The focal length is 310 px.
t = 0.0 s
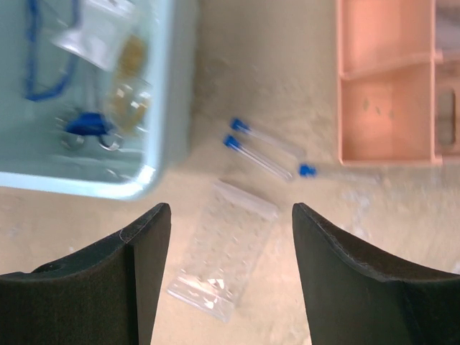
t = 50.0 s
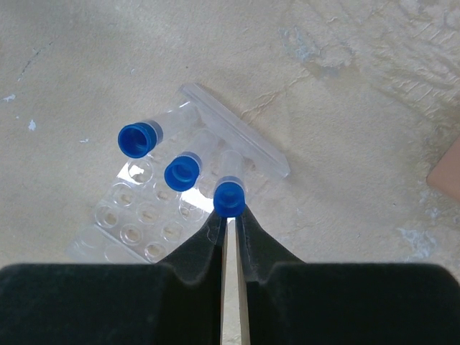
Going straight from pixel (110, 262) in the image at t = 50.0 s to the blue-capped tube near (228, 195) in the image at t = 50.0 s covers 16 cm.
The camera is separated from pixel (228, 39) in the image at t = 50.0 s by 19 cm.
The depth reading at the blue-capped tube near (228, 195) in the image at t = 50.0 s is 12 cm.
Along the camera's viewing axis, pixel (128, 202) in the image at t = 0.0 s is 38 cm out.
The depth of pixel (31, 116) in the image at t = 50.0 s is 21 cm.
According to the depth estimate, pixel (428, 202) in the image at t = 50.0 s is 21 cm from the camera.
